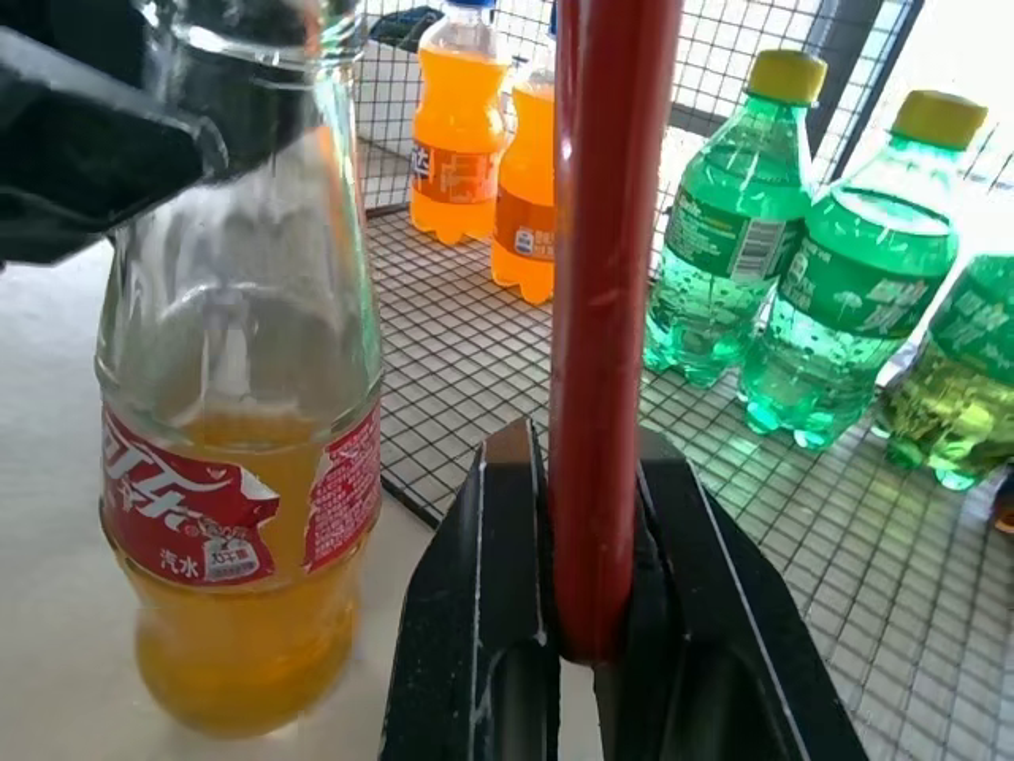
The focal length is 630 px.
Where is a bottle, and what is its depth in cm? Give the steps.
Position in the image: (240, 428)
Edge pixels: (95, 367), (381, 367)
Size in pixels = 381 - 95 = 286 px
Actual size ≈ 5.7 cm
Distance from the camera = focal length · actual size / size in pixels = 630 · 5.7 / 286 = 12.6 cm
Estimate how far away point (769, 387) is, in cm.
32.3
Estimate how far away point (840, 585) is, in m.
0.254
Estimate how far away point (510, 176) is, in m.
0.373
